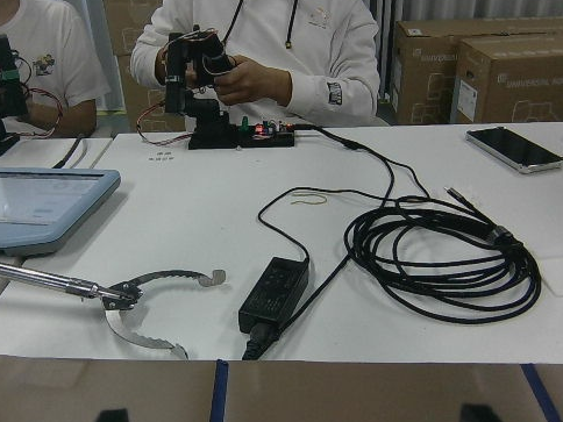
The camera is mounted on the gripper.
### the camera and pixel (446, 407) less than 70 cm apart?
yes

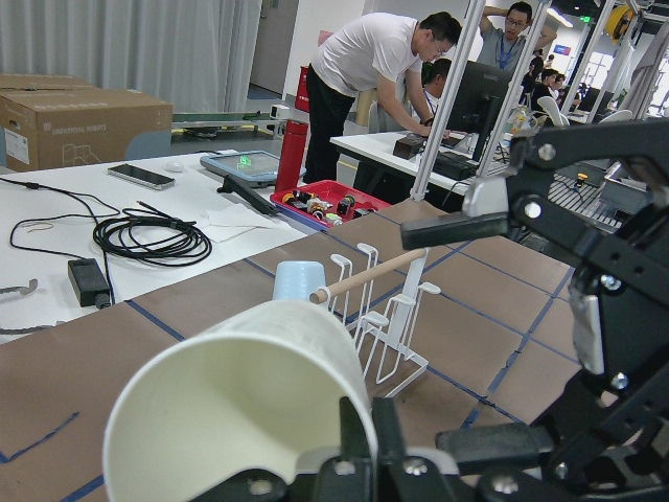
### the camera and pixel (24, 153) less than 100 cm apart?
no

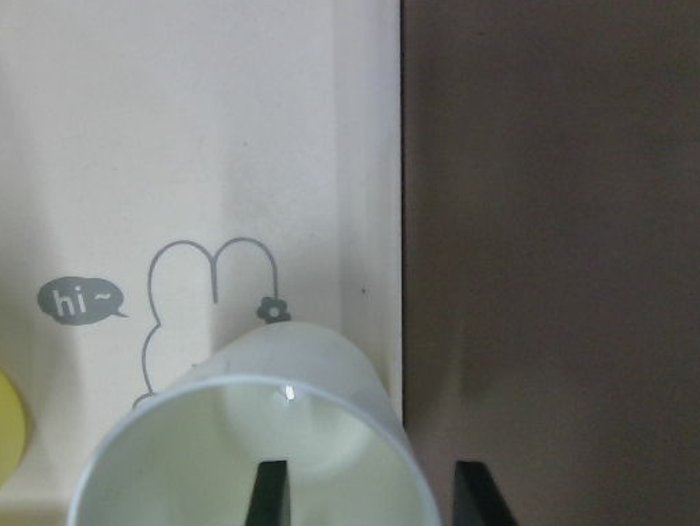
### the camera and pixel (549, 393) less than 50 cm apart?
yes

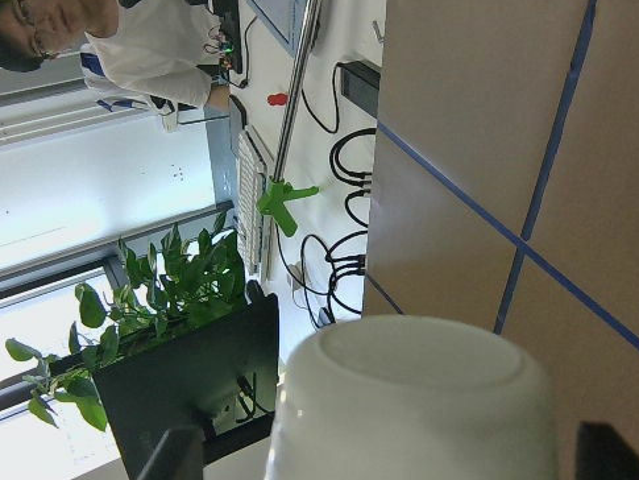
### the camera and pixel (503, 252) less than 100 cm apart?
yes

